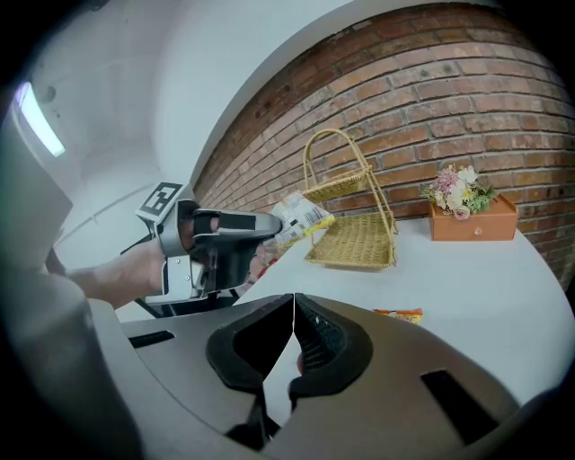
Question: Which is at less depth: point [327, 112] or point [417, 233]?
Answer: point [417, 233]

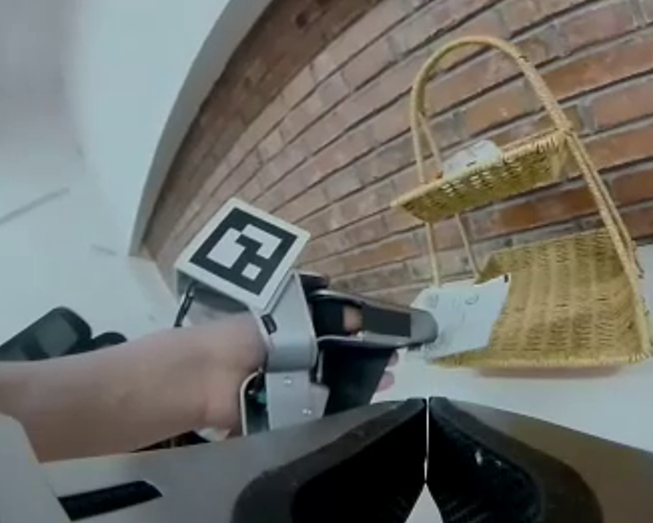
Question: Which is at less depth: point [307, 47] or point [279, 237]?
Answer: point [279, 237]

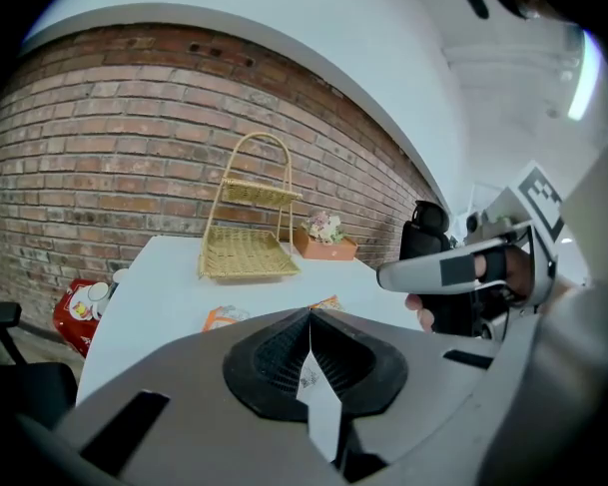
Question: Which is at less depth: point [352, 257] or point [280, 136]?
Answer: point [280, 136]

